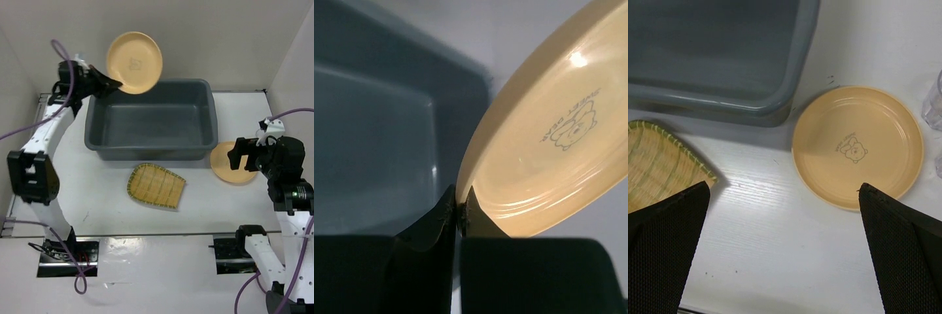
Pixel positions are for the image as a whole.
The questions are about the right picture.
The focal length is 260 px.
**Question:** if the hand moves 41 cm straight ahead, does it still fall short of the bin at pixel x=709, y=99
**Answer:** No.

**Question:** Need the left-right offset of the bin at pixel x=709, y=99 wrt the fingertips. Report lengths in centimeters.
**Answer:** left 9.6

